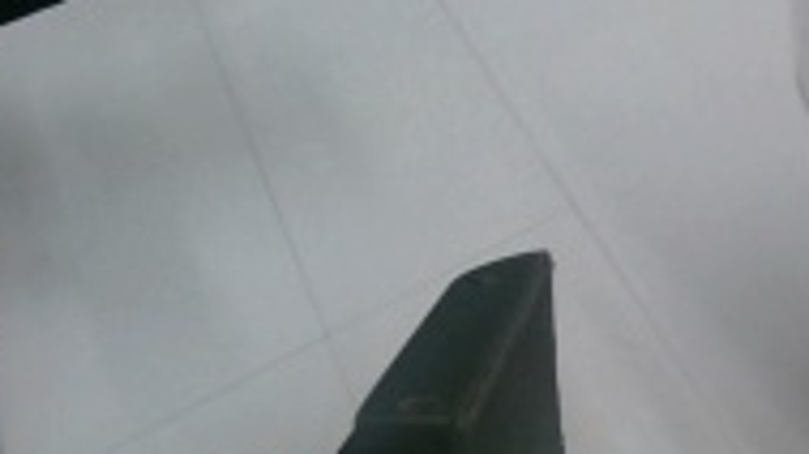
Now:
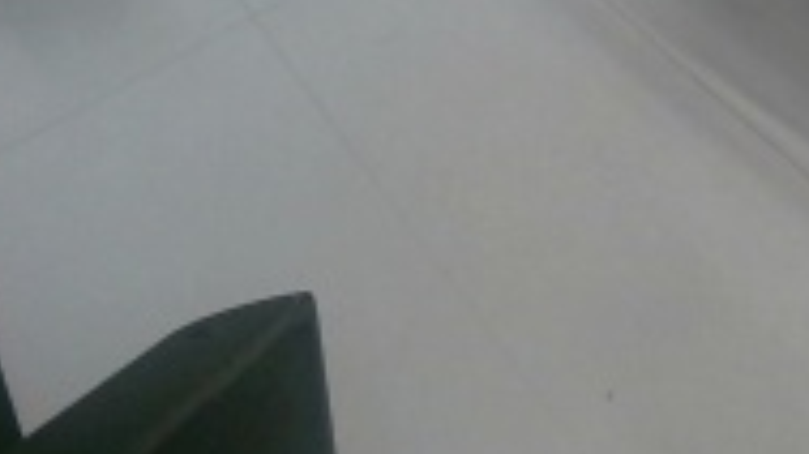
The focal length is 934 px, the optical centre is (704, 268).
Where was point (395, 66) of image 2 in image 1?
hidden
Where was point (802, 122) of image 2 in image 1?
out of view
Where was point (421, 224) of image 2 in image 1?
out of view
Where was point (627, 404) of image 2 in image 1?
out of view
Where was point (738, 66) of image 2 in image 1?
out of view
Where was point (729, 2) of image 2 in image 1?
out of view
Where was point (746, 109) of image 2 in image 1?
out of view
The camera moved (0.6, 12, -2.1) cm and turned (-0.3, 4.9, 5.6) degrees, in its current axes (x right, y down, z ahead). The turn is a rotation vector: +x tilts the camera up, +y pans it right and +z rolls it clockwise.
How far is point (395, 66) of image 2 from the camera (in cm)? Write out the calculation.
In image 1: hidden, so can't triangulate
Depth by eye ≈ 29.4 cm
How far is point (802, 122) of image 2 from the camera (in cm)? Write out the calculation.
In image 1: out of view, so can't triangulate
Depth by eye ≈ 26.1 cm
